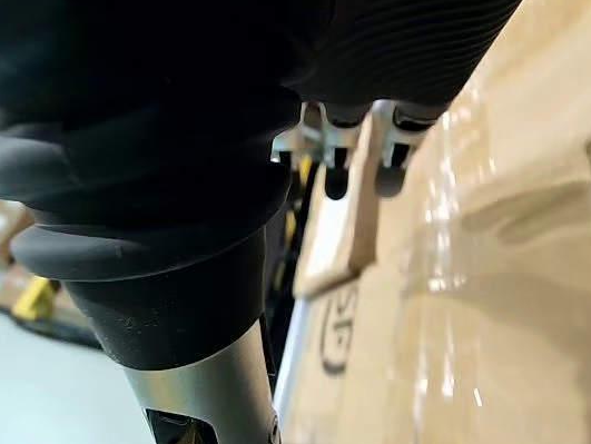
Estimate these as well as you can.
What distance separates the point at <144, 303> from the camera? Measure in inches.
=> 2.4 inches, roughly.
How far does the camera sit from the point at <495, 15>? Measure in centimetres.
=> 5.8 centimetres from the camera.
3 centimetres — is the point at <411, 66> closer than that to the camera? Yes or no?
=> No.
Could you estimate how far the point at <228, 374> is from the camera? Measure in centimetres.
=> About 7.7 centimetres.
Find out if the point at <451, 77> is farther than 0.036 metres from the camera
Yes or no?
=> Yes.
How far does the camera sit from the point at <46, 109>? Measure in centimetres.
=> Estimated at 4.4 centimetres.
